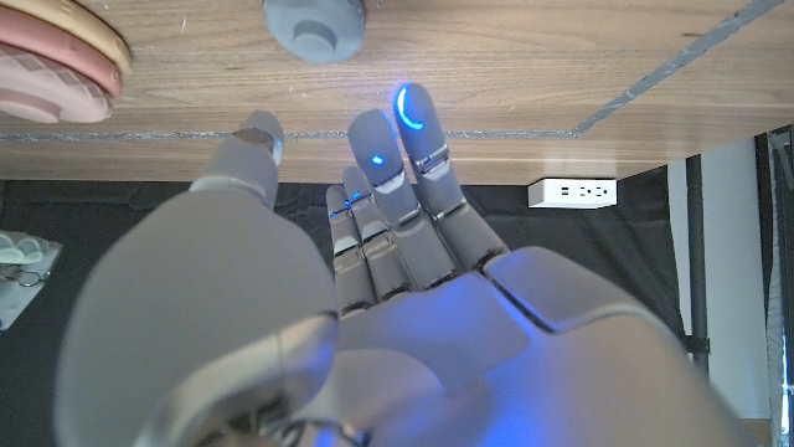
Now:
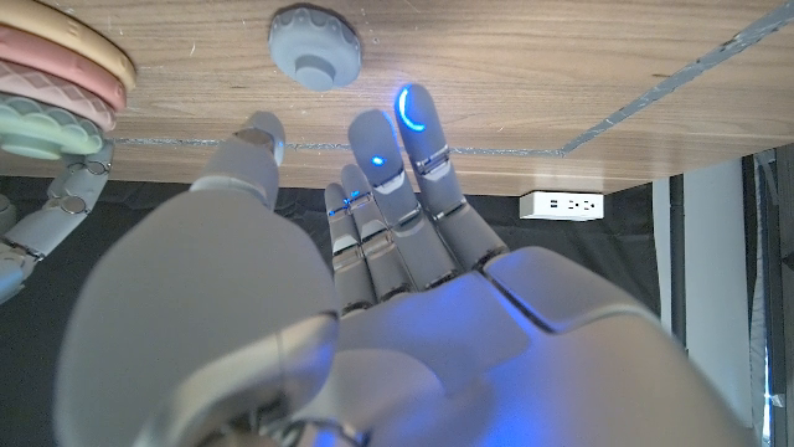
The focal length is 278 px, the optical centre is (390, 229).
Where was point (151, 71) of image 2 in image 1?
[143, 52]
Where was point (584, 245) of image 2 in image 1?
[597, 233]
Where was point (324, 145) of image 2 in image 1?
[326, 134]
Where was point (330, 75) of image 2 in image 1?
[331, 42]
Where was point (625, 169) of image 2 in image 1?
[642, 150]
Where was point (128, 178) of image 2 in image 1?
[128, 178]
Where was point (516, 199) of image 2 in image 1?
[525, 187]
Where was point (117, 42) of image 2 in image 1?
[103, 19]
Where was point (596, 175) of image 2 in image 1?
[609, 158]
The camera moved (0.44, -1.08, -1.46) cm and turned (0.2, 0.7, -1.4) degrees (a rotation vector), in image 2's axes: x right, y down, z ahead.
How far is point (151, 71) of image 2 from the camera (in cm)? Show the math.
Match in image 1: (143, 52)
Lens distortion: small, but non-square pixels can throw off triangulation
Depth ≈ 22.8 cm
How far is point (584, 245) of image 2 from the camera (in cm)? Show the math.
Match in image 1: (597, 233)
Lens distortion: small
With the camera's turn undone = (597, 233) rotated by (-0.2, -0.7, 1.4) degrees = (592, 239)
Disparity in x = 592 − 584 = 8 px, too small to triangulate
Depth ≈ 61.9 cm
